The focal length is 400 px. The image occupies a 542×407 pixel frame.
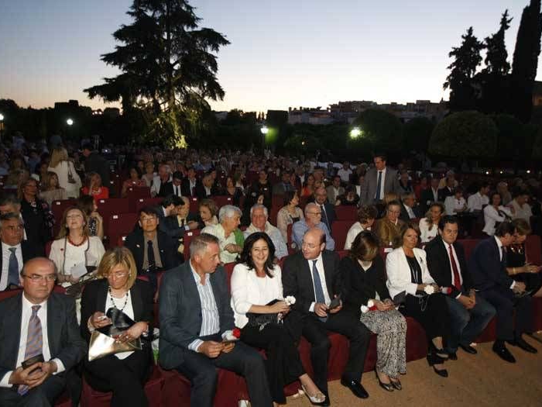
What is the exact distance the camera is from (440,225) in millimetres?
4565

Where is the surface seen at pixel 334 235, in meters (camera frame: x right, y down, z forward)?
(1.00, 0.50, 6.33)

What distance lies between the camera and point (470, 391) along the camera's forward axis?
3.71m

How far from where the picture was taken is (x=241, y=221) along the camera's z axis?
6050 mm

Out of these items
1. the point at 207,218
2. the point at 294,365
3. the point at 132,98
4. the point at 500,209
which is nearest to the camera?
the point at 294,365

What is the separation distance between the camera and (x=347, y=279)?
4116 millimetres

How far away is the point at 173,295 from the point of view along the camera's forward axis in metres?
3.25

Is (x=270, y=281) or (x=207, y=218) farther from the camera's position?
(x=207, y=218)

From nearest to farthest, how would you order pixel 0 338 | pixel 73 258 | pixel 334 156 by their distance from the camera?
pixel 0 338 → pixel 73 258 → pixel 334 156

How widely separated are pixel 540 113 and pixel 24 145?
180 feet

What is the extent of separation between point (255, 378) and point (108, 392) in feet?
3.58

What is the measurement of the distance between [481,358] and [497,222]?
373 cm

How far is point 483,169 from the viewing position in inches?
1014

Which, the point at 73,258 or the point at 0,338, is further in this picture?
the point at 73,258

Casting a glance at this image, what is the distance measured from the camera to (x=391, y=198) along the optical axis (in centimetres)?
624

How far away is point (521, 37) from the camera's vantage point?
1482 inches

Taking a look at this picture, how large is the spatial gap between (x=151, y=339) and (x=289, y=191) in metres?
3.56

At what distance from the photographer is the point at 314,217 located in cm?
524

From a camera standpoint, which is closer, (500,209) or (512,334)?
(512,334)

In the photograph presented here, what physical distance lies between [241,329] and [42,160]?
9.82 m

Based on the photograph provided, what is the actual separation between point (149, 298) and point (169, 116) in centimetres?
2140

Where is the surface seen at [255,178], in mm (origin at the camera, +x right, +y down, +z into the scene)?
(-399, -662, 10731)

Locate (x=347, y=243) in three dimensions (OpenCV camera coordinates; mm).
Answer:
(1016, 536, 5292)
